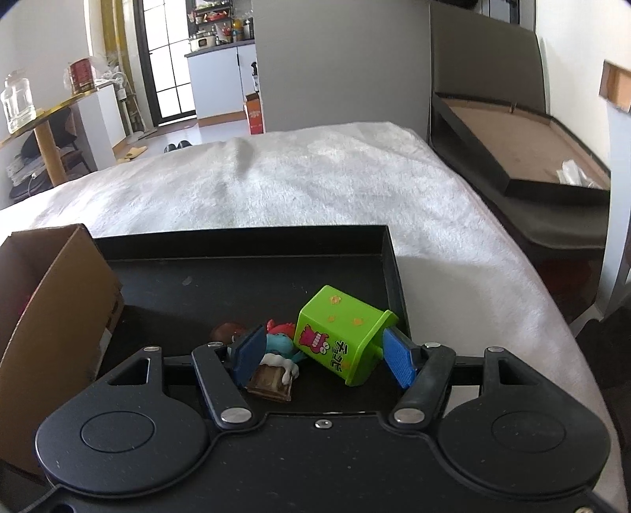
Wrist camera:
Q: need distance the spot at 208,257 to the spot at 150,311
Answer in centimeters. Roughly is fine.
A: Roughly 8 centimetres.
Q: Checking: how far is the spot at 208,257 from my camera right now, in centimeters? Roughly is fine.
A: The spot at 208,257 sits about 26 centimetres away.
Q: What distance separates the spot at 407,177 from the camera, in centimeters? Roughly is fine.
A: Somewhere near 37 centimetres.
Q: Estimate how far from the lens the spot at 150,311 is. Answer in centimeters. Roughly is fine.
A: I'd say 22 centimetres.
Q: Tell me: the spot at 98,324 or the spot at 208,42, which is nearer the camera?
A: The closer one is the spot at 98,324.
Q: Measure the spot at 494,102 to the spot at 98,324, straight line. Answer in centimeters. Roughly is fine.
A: That's roughly 80 centimetres.
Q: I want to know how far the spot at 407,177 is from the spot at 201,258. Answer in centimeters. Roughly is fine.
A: Around 27 centimetres, point to point.
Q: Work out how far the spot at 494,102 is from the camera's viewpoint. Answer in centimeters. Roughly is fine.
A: 53 centimetres or so.
